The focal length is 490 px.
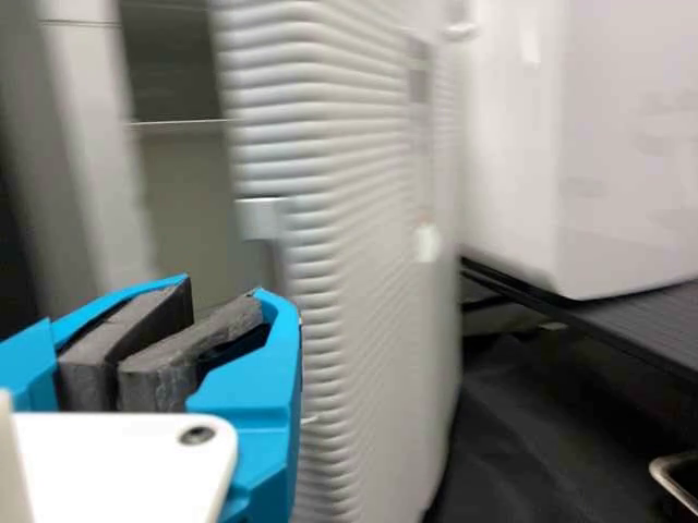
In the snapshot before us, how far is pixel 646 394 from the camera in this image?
507 mm

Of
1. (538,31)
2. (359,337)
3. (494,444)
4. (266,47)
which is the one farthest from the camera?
(494,444)

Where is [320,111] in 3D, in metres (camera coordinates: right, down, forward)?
(-0.010, -0.057, 0.190)

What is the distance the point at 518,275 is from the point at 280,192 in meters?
0.32

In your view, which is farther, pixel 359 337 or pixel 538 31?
pixel 538 31

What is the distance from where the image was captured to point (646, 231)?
15.99 inches

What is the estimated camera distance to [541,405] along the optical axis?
0.51m

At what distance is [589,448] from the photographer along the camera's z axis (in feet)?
1.45

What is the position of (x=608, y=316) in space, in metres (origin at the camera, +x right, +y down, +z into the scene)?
(0.208, 0.046, 0.390)

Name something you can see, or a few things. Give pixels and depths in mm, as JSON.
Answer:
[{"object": "door", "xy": [360, 328], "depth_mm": 235}]

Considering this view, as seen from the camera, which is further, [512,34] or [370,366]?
[512,34]

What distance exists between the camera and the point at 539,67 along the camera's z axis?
1.248 ft

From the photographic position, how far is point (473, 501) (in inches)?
16.17

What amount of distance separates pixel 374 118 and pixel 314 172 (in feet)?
0.23

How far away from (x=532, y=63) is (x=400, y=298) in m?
0.23

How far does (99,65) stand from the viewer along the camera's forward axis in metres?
0.32

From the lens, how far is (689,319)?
1.205 feet

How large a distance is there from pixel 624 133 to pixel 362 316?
28.3 centimetres
